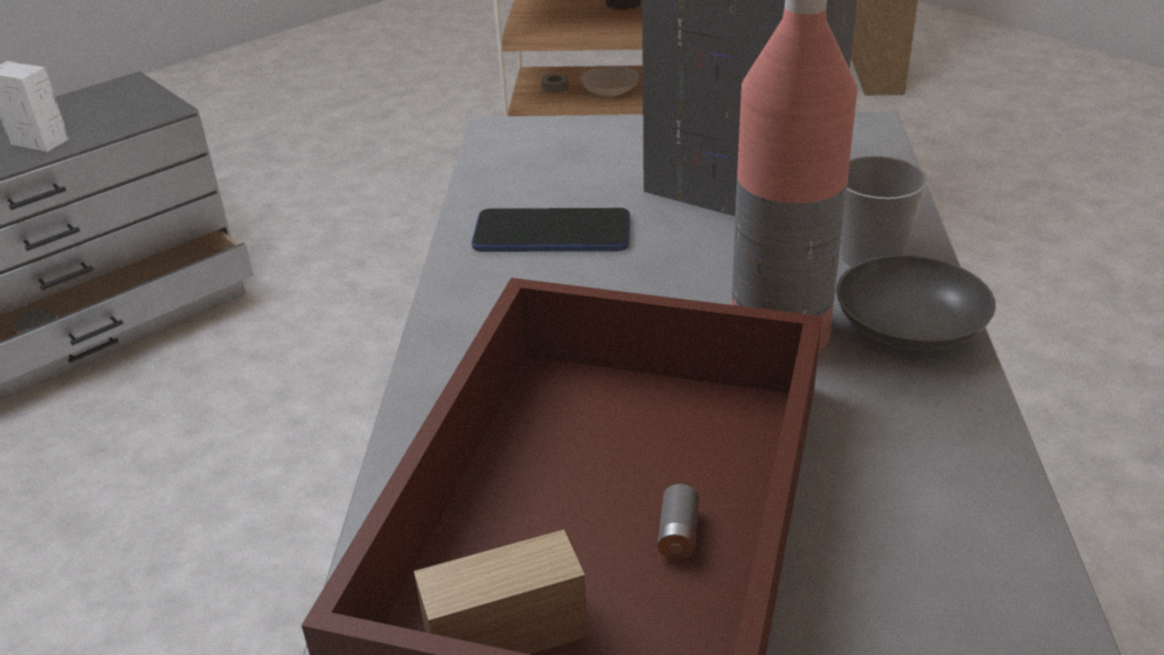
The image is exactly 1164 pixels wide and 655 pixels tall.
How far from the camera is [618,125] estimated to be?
4.432 ft

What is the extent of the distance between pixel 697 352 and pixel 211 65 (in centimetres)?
331.6

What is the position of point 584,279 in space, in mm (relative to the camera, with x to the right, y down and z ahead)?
(3, -46, 1076)

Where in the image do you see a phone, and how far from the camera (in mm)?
(552,229), 1139 mm

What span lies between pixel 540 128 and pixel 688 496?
678mm

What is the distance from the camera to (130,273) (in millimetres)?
2540

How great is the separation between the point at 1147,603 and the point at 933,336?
1.109 metres

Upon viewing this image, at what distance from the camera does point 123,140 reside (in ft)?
7.475

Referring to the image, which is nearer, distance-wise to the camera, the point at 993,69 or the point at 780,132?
the point at 780,132

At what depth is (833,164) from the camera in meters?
0.858

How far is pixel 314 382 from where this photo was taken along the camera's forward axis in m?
2.350

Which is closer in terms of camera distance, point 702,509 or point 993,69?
point 702,509

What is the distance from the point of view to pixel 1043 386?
224.6 centimetres

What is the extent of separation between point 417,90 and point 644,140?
8.289ft

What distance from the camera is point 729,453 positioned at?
34.01 inches

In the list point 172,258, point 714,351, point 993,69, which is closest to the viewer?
point 714,351

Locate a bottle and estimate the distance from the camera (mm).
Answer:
(793,169), 854 mm

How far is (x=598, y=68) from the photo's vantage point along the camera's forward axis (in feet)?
7.750

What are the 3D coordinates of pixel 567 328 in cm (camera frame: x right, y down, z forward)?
(-1.2, 0.1, 94.5)
